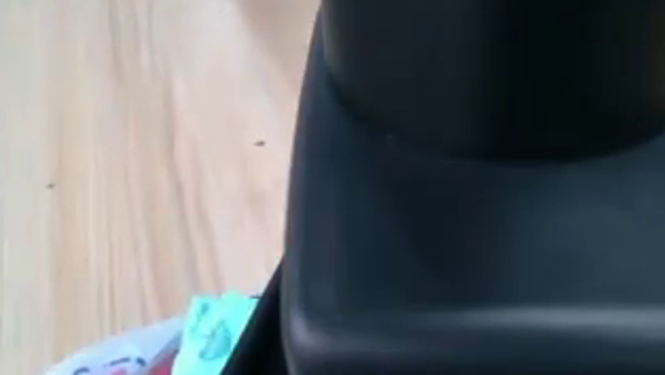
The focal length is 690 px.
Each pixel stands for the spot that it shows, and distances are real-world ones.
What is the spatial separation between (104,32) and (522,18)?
1.968 ft

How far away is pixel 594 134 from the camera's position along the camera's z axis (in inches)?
2.14

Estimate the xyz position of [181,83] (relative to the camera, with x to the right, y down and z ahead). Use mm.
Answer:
(-111, -76, 543)

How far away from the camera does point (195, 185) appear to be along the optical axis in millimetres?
453

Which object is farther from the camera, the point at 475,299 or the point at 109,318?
the point at 109,318

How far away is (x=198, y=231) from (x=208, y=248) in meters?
0.016

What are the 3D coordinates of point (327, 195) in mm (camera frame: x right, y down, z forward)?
(0, 1, 56)

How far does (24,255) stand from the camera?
0.405m

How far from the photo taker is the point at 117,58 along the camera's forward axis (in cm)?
57.1

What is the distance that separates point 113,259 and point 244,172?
0.341 feet

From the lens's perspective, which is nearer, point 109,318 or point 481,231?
point 481,231

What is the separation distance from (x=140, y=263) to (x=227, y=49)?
0.241 m

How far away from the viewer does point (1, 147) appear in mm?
481

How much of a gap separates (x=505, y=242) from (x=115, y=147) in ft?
1.507

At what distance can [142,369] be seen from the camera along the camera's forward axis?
286 mm

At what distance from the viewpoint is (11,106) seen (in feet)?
1.702

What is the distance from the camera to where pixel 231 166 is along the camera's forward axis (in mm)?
468

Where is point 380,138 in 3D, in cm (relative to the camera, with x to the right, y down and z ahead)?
(0.4, -0.4, 5.9)

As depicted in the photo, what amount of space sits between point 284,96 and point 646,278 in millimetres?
494

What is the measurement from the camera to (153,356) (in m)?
0.292

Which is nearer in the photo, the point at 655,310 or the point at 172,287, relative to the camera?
the point at 655,310
